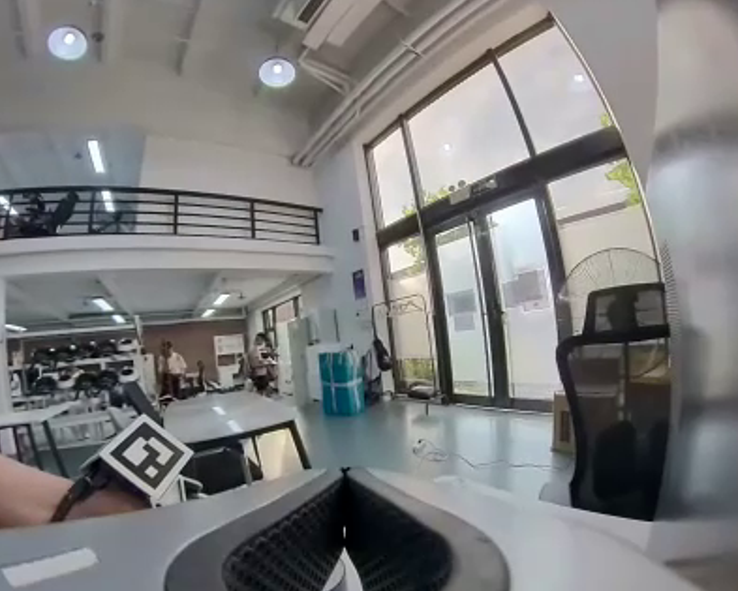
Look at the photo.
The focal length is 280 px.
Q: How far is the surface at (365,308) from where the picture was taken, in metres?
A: around 4.515 m
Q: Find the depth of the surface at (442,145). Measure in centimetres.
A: around 373.6 cm
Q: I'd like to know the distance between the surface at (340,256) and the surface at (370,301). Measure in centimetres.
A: around 111.8 cm
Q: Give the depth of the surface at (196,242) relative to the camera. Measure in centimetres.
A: around 371.1 cm
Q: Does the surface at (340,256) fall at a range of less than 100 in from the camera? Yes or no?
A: no
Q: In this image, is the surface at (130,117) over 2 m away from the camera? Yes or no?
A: yes
